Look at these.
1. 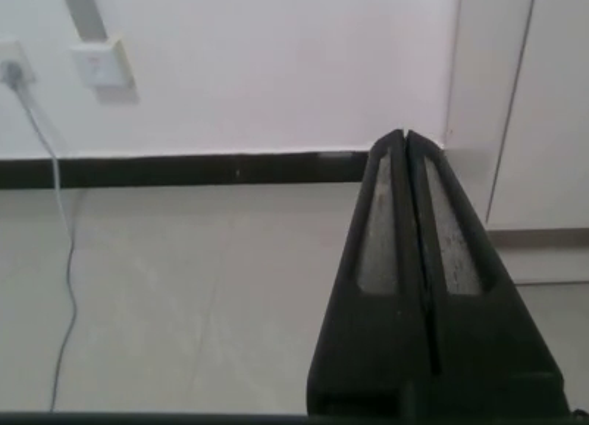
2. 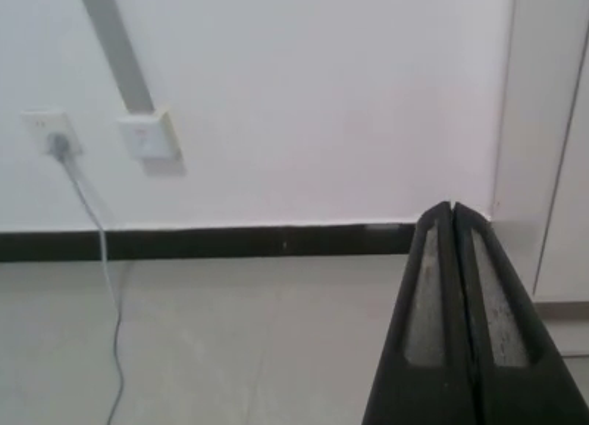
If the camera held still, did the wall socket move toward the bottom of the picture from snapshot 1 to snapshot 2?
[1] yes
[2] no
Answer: 1
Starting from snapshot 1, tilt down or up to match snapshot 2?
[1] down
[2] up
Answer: 2
